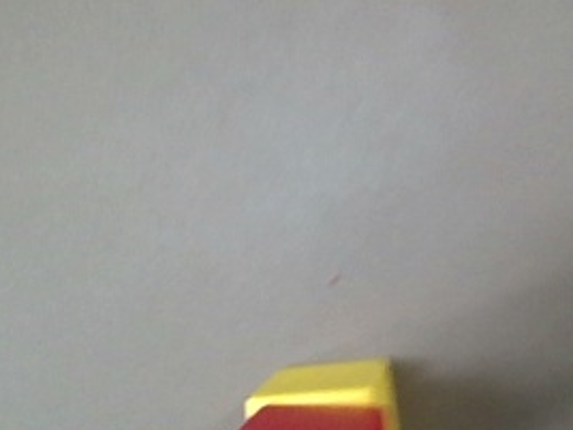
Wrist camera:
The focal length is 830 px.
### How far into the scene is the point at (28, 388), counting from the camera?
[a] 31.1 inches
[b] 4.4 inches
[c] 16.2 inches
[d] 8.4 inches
[c] 16.2 inches

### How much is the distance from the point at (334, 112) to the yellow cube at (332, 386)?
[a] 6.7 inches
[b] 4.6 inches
[b] 4.6 inches

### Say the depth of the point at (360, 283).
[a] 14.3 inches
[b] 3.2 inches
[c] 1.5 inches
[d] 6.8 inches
[a] 14.3 inches

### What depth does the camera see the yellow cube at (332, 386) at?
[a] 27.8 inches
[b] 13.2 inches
[b] 13.2 inches

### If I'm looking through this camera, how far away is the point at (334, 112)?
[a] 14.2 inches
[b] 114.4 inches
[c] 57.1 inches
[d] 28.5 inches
[a] 14.2 inches

